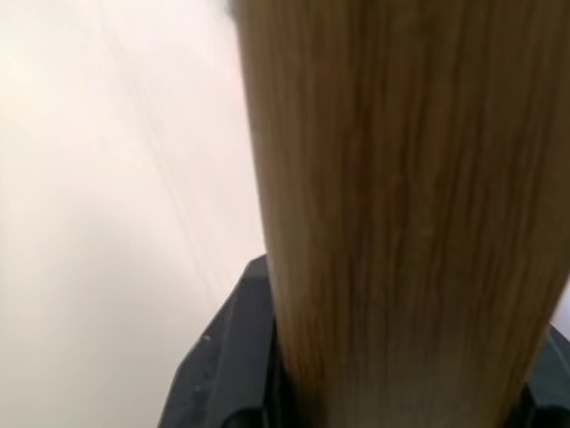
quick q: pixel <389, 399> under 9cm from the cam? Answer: yes
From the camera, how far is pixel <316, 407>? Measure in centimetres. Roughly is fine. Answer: roughly 6cm
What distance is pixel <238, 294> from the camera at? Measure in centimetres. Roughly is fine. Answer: roughly 7cm
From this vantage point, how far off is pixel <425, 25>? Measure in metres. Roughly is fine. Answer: roughly 0.04m
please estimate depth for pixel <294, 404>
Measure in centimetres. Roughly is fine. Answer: roughly 6cm
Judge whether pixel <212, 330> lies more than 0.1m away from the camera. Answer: no
